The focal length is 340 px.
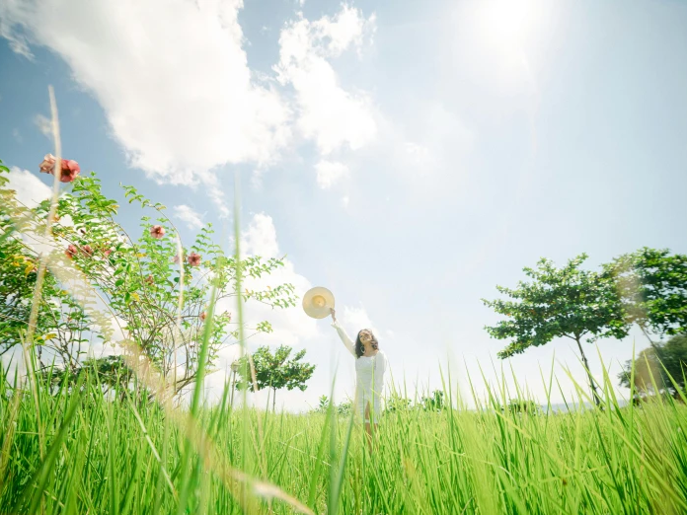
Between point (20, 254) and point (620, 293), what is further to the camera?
point (620, 293)

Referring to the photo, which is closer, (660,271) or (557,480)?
(557,480)

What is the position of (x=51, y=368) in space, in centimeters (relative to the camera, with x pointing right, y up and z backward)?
(-127, -48, -148)

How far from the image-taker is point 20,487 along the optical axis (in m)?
1.14

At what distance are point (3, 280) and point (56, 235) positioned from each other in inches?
69.8

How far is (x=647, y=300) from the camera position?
17.5m

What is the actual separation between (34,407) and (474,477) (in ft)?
5.54

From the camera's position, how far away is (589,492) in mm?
1002

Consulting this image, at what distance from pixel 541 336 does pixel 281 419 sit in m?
21.3

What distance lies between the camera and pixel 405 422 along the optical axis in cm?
187

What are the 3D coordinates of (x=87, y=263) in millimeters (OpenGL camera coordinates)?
(-2371, -61, -3131)

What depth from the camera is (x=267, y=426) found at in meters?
2.13

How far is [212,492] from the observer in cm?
102

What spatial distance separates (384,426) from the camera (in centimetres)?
200

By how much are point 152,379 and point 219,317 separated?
2.48 metres

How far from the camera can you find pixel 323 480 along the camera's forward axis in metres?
2.05

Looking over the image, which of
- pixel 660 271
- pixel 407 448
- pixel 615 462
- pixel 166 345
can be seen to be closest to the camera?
pixel 615 462

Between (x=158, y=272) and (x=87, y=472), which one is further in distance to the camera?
(x=158, y=272)

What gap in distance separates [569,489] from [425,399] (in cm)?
111

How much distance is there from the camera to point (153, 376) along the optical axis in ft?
8.47

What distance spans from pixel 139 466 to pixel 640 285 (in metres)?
24.2

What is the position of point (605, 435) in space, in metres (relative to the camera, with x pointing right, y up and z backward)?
(1.12, -0.76, -1.43)

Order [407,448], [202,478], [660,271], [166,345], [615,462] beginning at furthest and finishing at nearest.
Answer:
[660,271] → [166,345] → [407,448] → [615,462] → [202,478]
